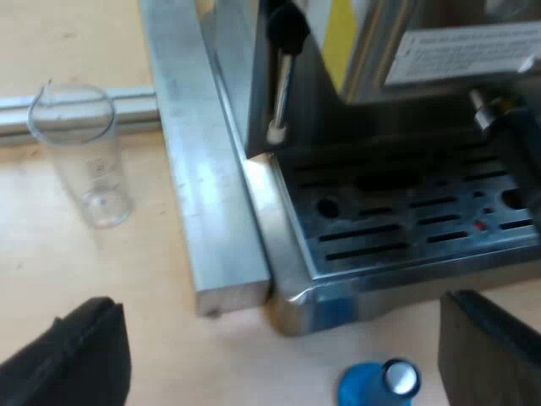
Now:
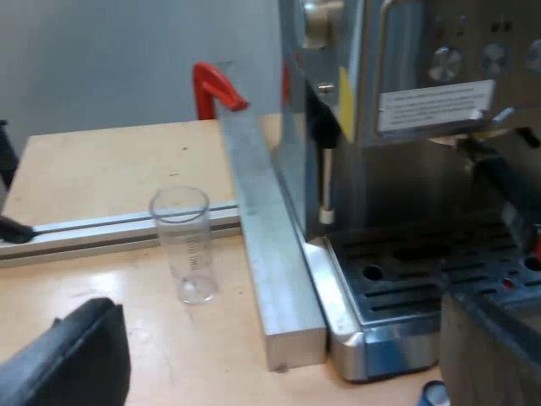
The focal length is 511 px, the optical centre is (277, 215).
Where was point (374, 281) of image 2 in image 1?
[330, 219]
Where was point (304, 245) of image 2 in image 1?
[245, 163]
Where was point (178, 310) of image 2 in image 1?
[83, 235]
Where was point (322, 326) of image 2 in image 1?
[265, 277]
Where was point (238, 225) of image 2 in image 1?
[157, 120]
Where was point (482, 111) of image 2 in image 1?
[535, 60]
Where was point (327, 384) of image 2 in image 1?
[265, 333]
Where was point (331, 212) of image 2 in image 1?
[283, 129]
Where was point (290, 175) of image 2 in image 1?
[229, 62]
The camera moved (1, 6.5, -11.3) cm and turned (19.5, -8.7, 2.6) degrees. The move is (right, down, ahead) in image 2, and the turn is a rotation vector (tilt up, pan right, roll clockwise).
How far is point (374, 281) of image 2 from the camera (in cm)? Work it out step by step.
In image 1: (330, 219)
Lens distortion: small
Without the rotation = (330, 219) rotated by (-19.5, 8.7, -2.6) degrees = (422, 399)
Parallax in y = 399 - 281 = 118 px
Pixels from centre = 399 - 215 = 184 px
Depth = (focal length · move down - pixels from centre · move ahead) / parallax = (511 · 6.5 - 184 · (-11.3)) / 118 = (3321.5 - (-2079.2)) / 118 = 5400.7 / 118 = 45.8 cm
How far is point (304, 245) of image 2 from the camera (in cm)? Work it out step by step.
In image 1: (245, 163)
Lens distortion: small
Without the rotation = (245, 163) rotated by (-19.5, 8.7, -2.6) degrees = (325, 340)
Parallax in y = 340 - 245 = 95 px
Pixels from centre = 340 - 215 = 125 px
Depth = (focal length · move down - pixels from centre · move ahead) / parallax = (511 · 6.5 - 125 · (-11.3)) / 95 = (3321.5 - (-1412.5)) / 95 = 4734 / 95 = 49.8 cm
